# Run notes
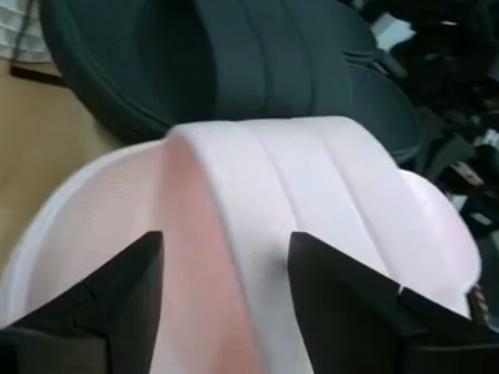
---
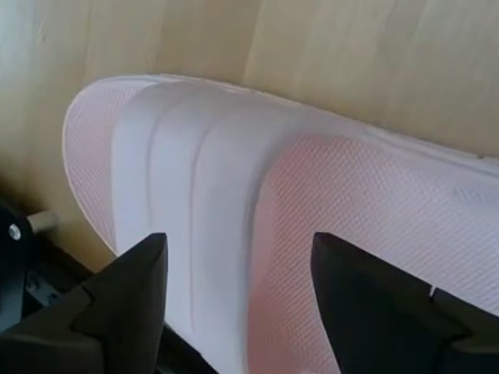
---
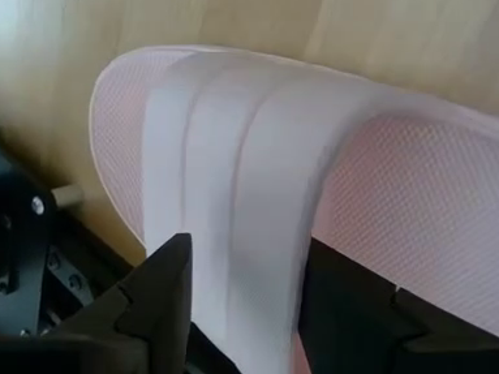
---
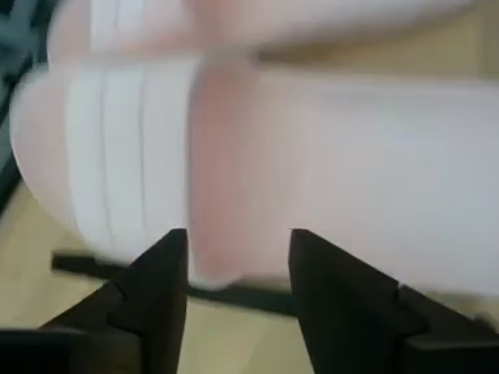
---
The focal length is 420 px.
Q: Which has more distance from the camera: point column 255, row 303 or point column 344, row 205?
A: point column 255, row 303
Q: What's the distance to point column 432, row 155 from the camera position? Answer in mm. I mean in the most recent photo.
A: 202 millimeters
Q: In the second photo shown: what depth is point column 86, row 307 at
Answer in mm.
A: 63 millimeters
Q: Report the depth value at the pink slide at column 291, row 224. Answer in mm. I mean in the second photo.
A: 168 millimeters
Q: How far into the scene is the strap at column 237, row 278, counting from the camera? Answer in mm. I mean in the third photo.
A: 112 millimeters
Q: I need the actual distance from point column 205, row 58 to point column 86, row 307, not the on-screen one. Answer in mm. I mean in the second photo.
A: 135 millimeters
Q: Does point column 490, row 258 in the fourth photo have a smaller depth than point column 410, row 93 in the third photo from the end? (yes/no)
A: no
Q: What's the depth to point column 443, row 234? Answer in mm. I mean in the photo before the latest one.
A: 137 millimeters
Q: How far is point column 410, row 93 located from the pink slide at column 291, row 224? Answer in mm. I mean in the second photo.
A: 62 millimeters
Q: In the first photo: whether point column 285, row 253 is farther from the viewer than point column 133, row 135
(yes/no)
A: no
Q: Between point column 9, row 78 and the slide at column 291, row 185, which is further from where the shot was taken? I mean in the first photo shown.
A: point column 9, row 78
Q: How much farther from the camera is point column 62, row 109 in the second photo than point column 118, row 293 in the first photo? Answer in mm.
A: 156 millimeters
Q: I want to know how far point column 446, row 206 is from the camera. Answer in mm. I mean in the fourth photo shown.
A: 198 millimeters
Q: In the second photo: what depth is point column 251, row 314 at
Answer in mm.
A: 174 millimeters
